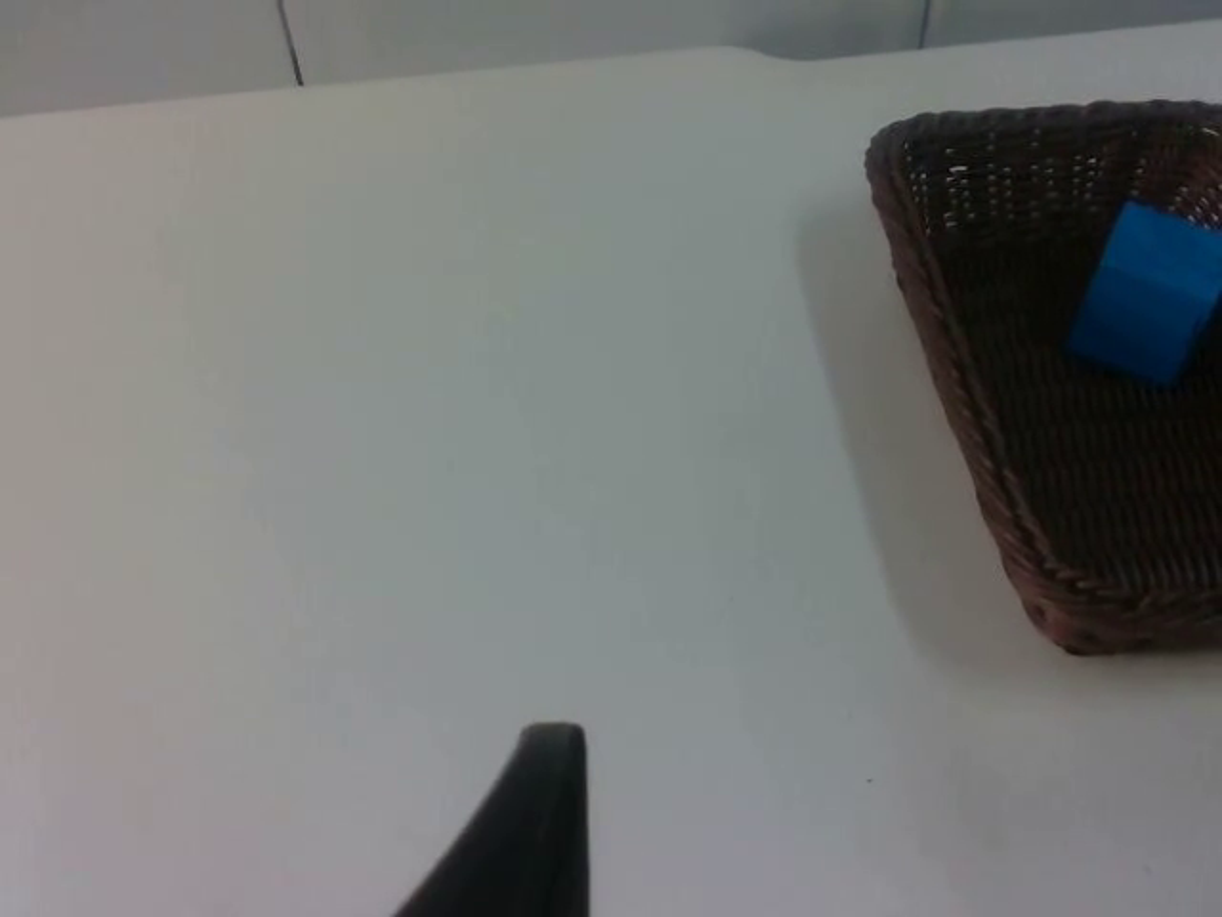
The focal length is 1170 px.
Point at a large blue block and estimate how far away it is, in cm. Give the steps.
Location: (1148, 295)
Opposite edges: (1123, 370), (1184, 218)
Apparent size = sqrt((1184 - 1123)**2 + (370 - 218)**2) = 164 px
Actual size ~ 7.0 cm
Distance = focal length * actual size / apparent size = 1170 * 7.0 / 164 = 49.9 cm
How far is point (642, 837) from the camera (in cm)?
41.1
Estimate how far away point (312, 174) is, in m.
0.668
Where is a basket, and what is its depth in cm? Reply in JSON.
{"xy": [995, 438], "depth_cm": 43.7}
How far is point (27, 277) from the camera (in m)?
0.614
